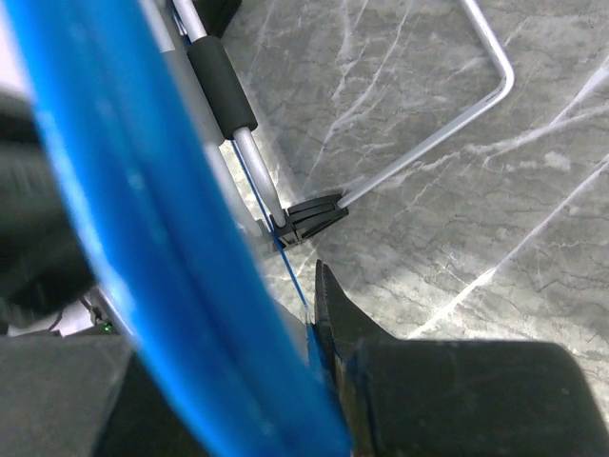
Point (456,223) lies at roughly 166 millimeters from the camera.
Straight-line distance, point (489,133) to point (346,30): 88 millimeters.
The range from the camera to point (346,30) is 183 millimeters.
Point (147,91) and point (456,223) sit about 146 millimeters from each other.
